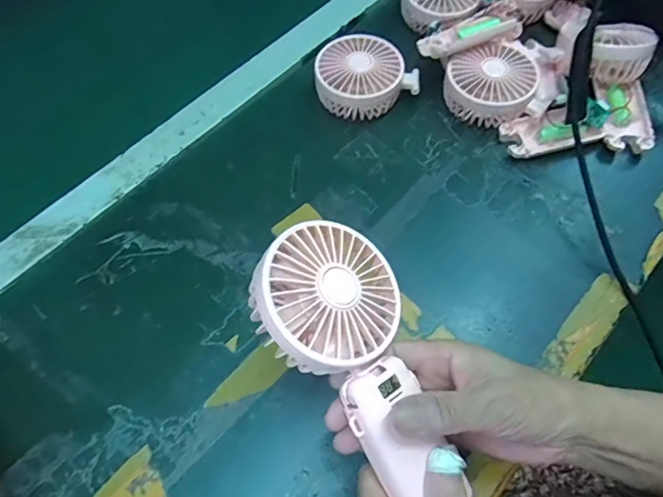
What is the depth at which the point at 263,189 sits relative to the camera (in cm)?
46.0

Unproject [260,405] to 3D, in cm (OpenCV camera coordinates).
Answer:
(-5.4, 12.0, 36.3)

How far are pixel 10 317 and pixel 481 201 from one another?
42.5 cm

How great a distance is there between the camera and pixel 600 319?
0.39m

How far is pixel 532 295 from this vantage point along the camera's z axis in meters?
0.40

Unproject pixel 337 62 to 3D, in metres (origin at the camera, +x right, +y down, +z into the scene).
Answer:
(0.006, -0.186, 0.475)

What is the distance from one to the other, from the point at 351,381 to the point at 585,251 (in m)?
0.27

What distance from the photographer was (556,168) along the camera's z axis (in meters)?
0.46

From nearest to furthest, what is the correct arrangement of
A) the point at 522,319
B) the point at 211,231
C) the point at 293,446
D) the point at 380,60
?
the point at 293,446 → the point at 522,319 → the point at 211,231 → the point at 380,60

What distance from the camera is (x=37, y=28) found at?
852mm

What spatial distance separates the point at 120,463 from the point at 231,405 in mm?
87

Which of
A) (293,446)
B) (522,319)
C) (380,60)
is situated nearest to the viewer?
(293,446)

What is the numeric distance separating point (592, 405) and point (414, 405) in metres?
0.11

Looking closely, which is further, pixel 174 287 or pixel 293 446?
pixel 174 287

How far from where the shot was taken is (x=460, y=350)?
0.28 meters

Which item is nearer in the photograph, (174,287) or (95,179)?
(174,287)

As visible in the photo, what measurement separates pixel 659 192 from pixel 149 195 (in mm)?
483

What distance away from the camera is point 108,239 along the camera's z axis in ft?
1.41

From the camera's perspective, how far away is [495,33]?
18.62 inches

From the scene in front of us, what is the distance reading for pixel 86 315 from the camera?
1.309 feet

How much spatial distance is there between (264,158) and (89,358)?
239 millimetres

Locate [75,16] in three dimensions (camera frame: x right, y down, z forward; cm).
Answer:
(-45.7, -41.5, 84.9)

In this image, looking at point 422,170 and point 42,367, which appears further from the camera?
point 422,170
